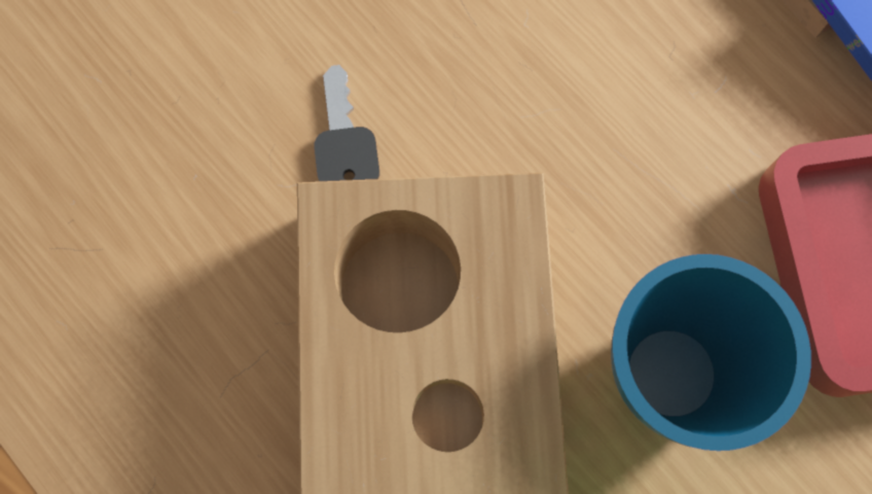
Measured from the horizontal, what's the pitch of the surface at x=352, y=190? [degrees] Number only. 0
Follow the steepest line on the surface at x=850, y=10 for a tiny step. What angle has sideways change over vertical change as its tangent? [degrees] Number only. 81
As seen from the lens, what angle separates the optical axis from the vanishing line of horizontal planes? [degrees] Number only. 75
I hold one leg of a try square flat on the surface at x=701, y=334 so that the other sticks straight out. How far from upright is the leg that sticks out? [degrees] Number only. 75
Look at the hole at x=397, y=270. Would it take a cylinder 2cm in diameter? yes
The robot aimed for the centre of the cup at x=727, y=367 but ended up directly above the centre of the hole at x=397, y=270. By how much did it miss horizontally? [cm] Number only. 9
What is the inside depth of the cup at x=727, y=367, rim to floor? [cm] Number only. 4
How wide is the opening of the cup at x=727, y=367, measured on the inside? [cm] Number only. 4
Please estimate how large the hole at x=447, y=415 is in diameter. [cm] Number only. 2
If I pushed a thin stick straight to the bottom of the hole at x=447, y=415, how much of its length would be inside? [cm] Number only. 1
